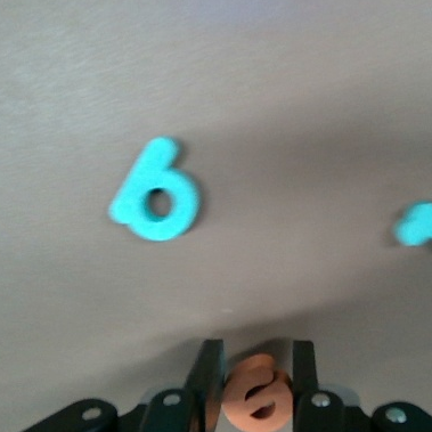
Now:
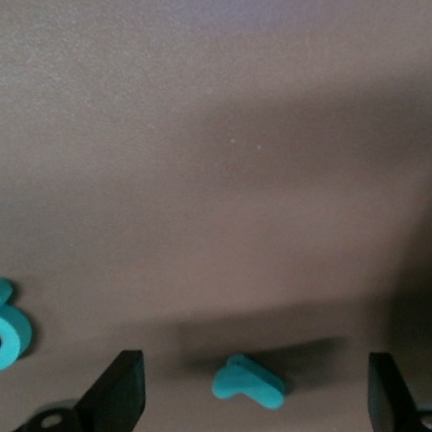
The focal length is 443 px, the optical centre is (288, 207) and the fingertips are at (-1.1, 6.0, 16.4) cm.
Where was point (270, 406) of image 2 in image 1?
out of view
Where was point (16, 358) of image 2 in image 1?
[187, 223]
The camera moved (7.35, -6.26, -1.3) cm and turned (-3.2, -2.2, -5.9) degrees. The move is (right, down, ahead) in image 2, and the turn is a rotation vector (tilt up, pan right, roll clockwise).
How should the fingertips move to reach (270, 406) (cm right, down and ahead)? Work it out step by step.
In image 1: out of view, so can't triangulate
Depth ≈ 16.6 cm
Right of the camera = (x − centre x) × depth / focal length = (270 − 288) × 16.6 / 443 = -0.7 cm
Down from the camera = (y − centre y) × depth / focal length = (406 − 207) × 16.6 / 443 = 7.5 cm
From the fingertips = (right, down, depth) − fingertips = (-0.7, 7.5, 16.6) − (-1.1, 6.0, 16.4) = (0.4, 1.5, 0.2) cm
Would closing now pinch that exact spot? maybe
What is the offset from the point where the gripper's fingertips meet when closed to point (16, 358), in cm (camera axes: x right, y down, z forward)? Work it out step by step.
In image 1: (187, 223)
Lens distortion: small
Corrected for the turn = (187, 223) rotated by (3.2, 2.2, 5.9) degrees = (205, 189)
Parallax in x = 205 − 16 = 189 px
Pixels from centre = 205 − 288 = -83 px
Depth = (focal length × move right − pixels from centre × move ahead) / parallax = (443 × 7.35 − (-83) × (-1.3)) / 189 = (3256.05 − 107.9) / 189 = 3148.15 / 189 = 16.7 cm
Right of the camera ≈ -10.4 cm
Down from the camera ≈ 5.8 cm
From the fingertips = (right, down, depth) − fingertips = (-10.4, 5.8, 16.7) − (-1.1, 6.0, 16.4) = (-9.3, -0.2, 0.3) cm
Would closing now pinch that exact spot? no
